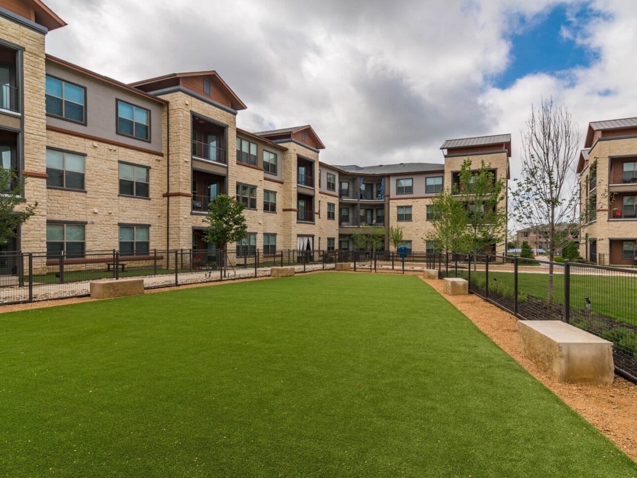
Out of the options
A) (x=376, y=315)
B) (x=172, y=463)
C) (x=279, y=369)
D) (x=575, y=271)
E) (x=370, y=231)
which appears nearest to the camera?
(x=172, y=463)

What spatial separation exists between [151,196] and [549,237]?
22.4 metres

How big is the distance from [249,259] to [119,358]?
23991 millimetres

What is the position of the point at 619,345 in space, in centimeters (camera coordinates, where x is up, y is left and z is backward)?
(-174, -491, -600)

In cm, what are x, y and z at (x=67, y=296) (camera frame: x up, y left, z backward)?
(-195, 862, -1211)

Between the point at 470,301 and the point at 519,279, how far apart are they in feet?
7.11

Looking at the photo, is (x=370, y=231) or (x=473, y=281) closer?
(x=473, y=281)

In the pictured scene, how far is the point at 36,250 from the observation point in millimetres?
17058

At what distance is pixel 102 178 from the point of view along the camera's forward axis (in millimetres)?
21096

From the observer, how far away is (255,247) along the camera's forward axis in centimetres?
3063

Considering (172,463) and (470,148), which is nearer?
(172,463)

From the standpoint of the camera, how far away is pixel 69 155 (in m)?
19.6

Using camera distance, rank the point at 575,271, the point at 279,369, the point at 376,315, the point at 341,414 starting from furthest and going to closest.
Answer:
the point at 376,315 > the point at 575,271 > the point at 279,369 > the point at 341,414

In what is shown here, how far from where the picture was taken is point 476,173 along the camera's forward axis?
24.0 metres

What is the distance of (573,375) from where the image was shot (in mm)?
5094

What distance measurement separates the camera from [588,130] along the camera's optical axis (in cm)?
3847

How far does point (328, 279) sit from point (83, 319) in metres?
12.7

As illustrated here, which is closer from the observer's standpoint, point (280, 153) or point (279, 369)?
point (279, 369)

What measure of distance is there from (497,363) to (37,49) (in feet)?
75.8

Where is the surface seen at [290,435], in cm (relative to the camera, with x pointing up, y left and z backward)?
(-194, 28, -355)

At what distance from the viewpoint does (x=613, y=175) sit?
3585 cm

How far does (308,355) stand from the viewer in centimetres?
606

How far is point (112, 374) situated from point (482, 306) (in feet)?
34.0
